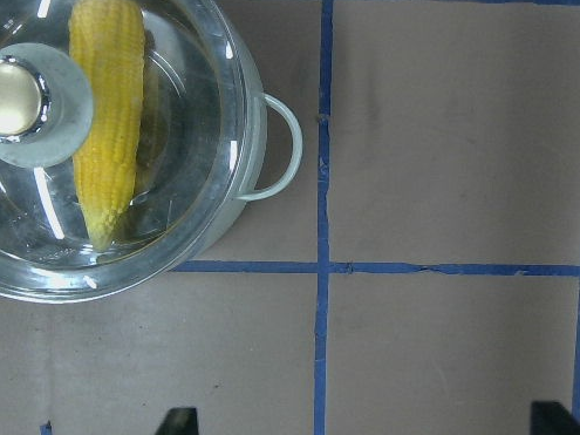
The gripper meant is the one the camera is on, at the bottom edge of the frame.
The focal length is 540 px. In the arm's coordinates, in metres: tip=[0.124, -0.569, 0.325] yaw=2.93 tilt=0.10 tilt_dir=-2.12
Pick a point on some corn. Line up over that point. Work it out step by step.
Corn: pixel (108, 34)
Going straight down, the gripper lands at: (325, 283)
Offset right in the picture ~ -0.149 m
Offset up in the picture ~ 0.187 m
Picture right, in the arm's axes = (cos(yaw), sin(yaw)) = (cos(2.93), sin(2.93)) = (-0.978, 0.210)
Picture up, in the arm's axes = (-sin(yaw), cos(yaw)) = (-0.210, -0.978)
Move = offset right * picture right + offset up * picture up = -0.149 * (-0.978, 0.210) + 0.187 * (-0.210, -0.978) = (0.106, -0.214) m
Goal = tip + move = (0.124, -0.569) + (0.106, -0.214) = (0.230, -0.783) m
Length of the move = sqrt(0.106**2 + (-0.214)**2) = 0.239 m
Lined up already (within 0.02 m)? 0.239 >= 0.02, so no
